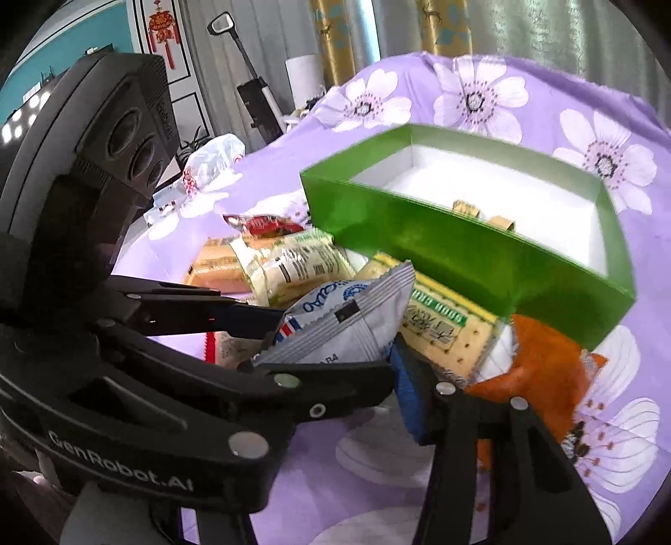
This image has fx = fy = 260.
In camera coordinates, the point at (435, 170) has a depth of 0.32 m.
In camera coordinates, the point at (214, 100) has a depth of 1.66 m.
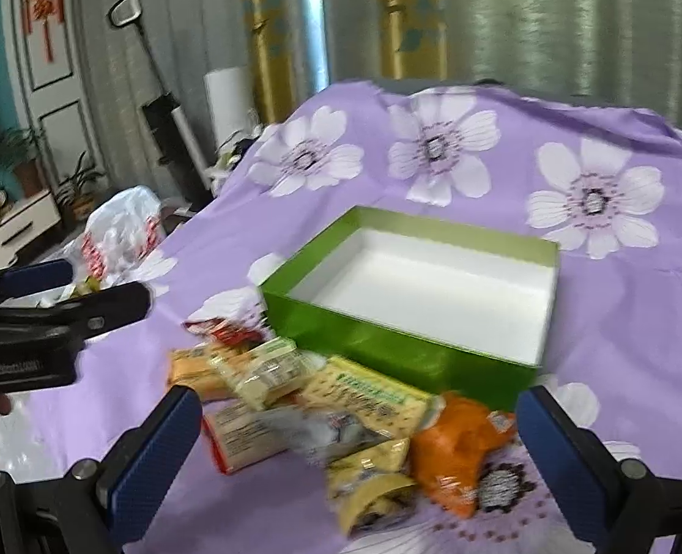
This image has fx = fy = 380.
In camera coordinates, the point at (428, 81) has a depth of 0.73 m.
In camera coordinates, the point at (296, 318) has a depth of 0.36 m.
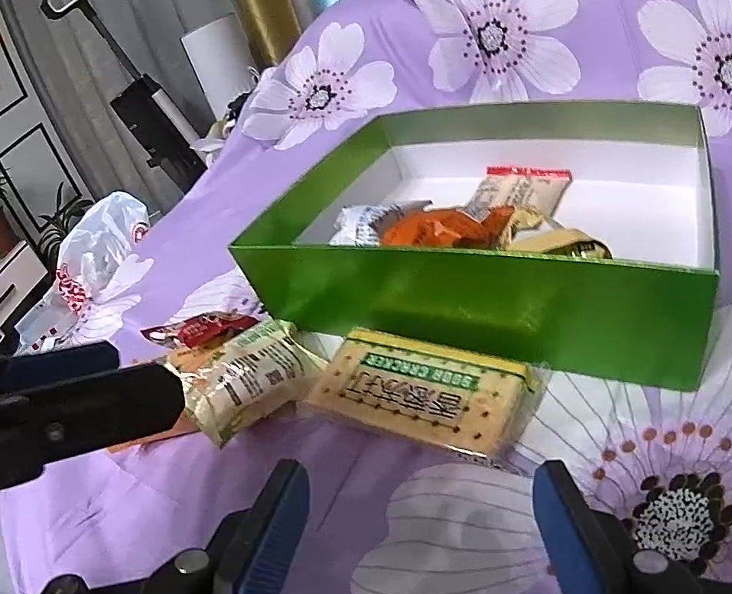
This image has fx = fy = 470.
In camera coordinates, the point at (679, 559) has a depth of 0.12 m.
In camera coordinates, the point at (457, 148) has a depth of 0.38 m.
